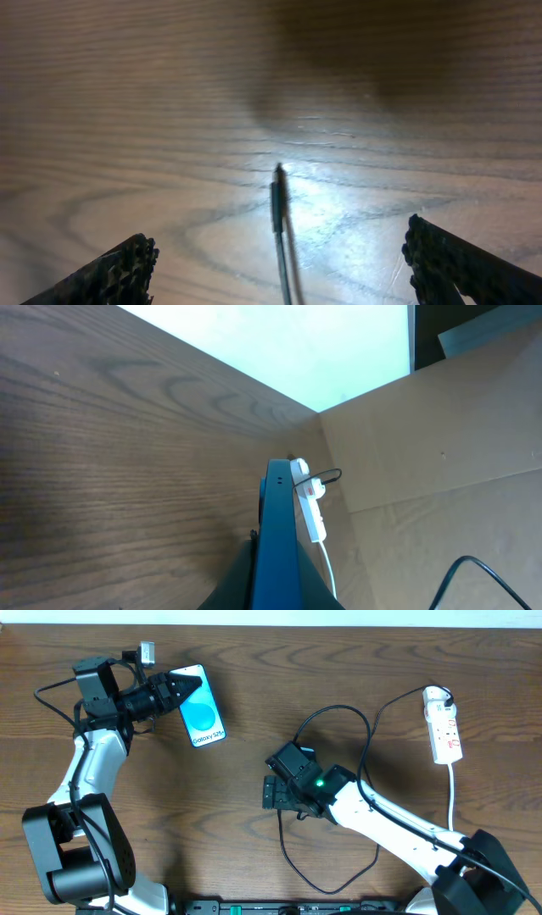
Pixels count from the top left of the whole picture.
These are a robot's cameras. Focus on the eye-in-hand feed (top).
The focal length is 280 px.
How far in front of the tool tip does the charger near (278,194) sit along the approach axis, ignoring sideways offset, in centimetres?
7.0 centimetres
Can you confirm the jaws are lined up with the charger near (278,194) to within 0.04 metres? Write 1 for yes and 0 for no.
1
